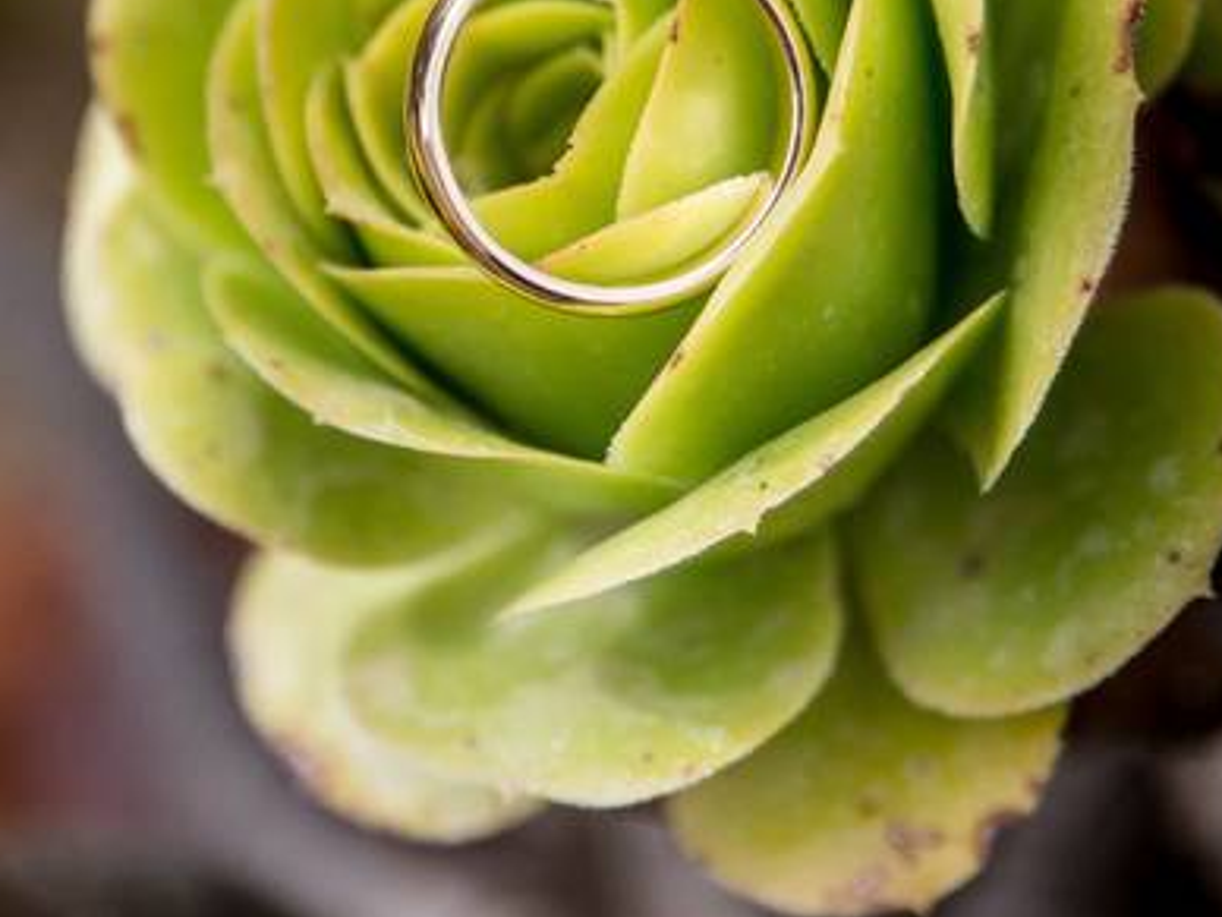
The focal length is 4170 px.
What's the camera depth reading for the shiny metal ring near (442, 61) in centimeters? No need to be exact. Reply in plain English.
Somewhere near 21 cm.

